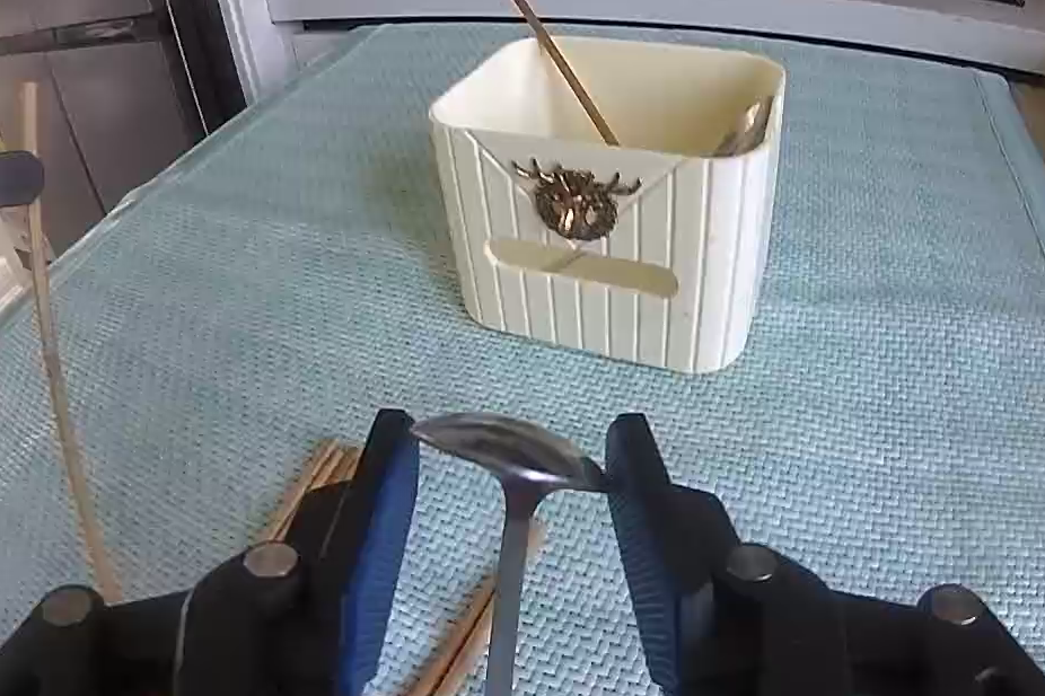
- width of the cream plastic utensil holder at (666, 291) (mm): 154
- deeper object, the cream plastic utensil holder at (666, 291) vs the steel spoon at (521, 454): cream plastic utensil holder
